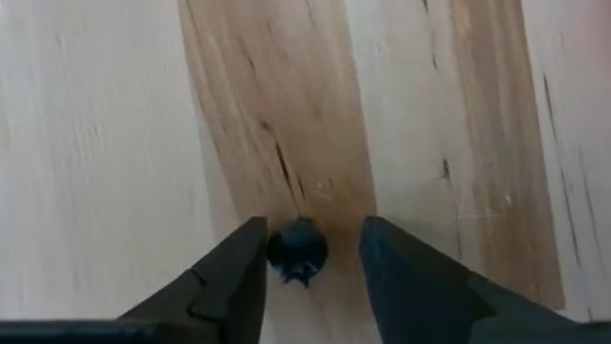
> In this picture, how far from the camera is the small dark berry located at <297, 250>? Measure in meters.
~0.103 meters
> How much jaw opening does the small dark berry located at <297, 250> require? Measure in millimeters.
~14 millimeters
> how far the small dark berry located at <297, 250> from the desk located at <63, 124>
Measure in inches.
~2.8 inches
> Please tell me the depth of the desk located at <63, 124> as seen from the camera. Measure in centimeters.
~11.1 centimeters
